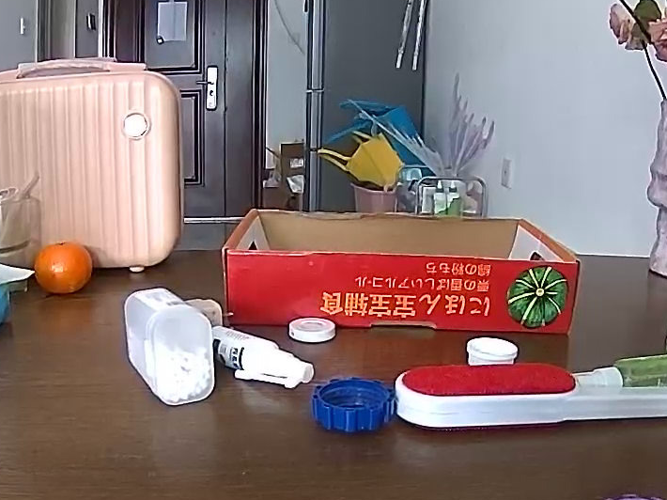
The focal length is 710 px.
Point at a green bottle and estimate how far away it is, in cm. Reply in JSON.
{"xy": [661, 369], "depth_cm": 49.6}
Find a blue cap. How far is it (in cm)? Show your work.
Position in the image: (353, 402)
Edge pixels: (310, 405), (394, 405)
Size in pixels = 394 - 310 = 84 px
Real size ≈ 5.3 cm
Distance = focal length · real size / size in pixels = 710 · 5.3 / 84 = 44.8 cm
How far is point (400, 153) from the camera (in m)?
2.845
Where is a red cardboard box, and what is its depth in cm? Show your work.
Position in the image: (400, 285)
Edge pixels: (222, 267), (580, 278)
Size in pixels = √((580 - 222)² + (278 - 267)²) = 358 px
Real size ≈ 32.7 cm
Distance = focal length · real size / size in pixels = 710 · 32.7 / 358 = 64.9 cm
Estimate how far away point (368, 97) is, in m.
3.261
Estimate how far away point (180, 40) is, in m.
4.621
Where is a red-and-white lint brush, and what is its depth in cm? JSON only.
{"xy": [539, 393], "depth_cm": 45.4}
